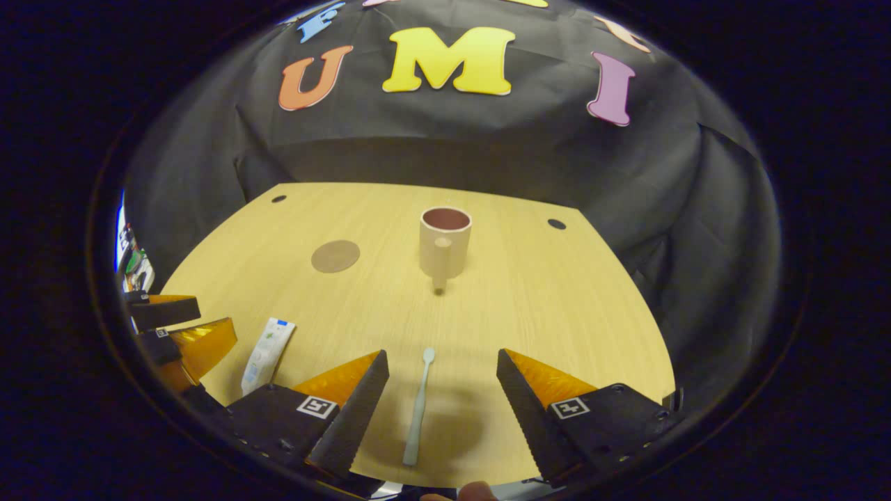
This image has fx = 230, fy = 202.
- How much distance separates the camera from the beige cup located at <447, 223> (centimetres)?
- Estimated at 36.2 cm.
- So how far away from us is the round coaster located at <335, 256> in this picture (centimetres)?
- I'd say 39.2 cm.
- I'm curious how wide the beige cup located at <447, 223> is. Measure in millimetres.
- It measures about 67 mm.
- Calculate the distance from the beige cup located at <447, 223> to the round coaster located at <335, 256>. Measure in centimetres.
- I get 21.4 cm.
